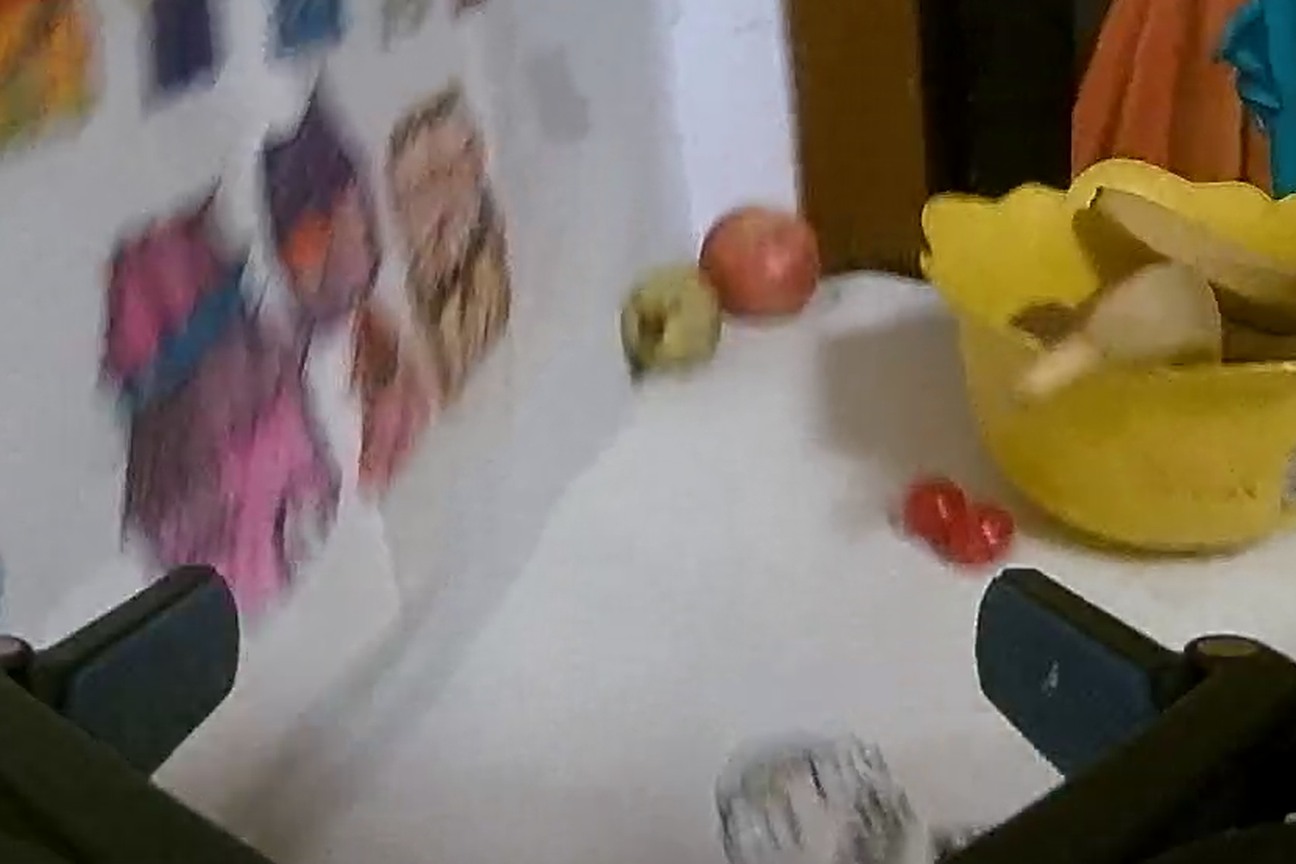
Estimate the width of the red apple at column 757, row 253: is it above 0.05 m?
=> Yes.
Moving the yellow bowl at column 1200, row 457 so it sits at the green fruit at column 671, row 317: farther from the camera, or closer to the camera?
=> Farther.
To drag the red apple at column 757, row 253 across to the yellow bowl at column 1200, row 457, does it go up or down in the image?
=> Down.
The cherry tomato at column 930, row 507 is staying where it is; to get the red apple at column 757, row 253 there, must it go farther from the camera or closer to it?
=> Closer.
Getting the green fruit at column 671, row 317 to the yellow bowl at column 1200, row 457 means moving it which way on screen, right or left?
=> Right.
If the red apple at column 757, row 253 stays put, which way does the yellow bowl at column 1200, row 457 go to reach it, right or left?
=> Left.
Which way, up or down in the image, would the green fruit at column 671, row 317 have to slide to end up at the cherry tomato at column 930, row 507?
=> Down.
